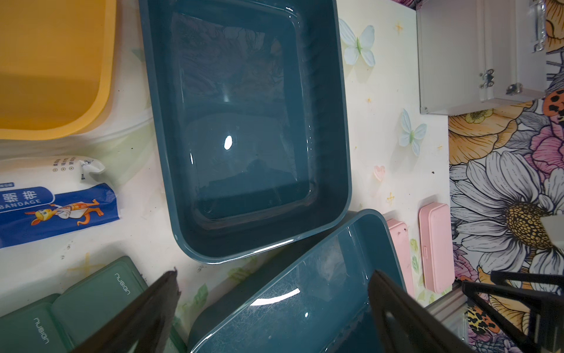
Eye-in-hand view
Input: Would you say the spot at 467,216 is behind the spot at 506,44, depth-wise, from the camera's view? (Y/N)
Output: Y
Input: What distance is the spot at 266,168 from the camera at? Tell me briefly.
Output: Roughly 0.314 m.
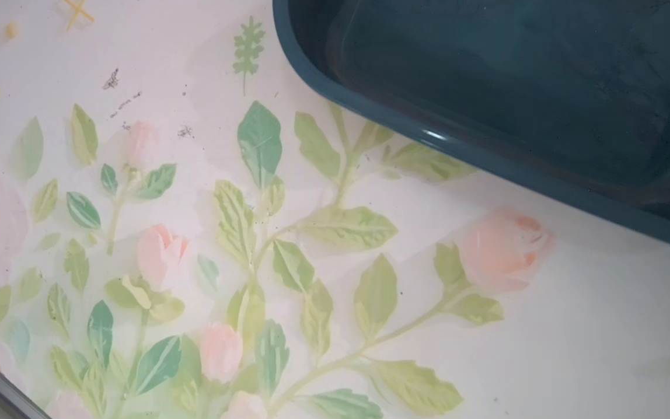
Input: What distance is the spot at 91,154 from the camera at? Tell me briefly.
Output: Roughly 0.268 m.
